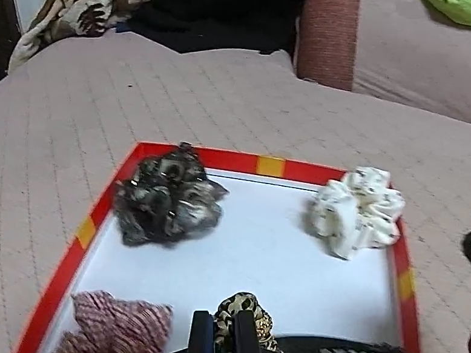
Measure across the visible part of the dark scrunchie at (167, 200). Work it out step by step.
Actual size: about 8.7 cm
Edges: (118, 221), (212, 181)
Size in pixels = sqrt((212 - 118)^2 + (221 - 181)^2) = 102 px
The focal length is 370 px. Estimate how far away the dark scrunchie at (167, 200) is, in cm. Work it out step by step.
Depth = focal length * actual size / size in pixels = 370 * 8.7 / 102 = 31.6 cm
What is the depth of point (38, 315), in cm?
23.5
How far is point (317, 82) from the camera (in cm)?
58.2
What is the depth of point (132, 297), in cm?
27.7
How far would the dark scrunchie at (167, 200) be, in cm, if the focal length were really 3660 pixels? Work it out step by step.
Depth = focal length * actual size / size in pixels = 3660 * 8.7 / 102 = 312.2 cm
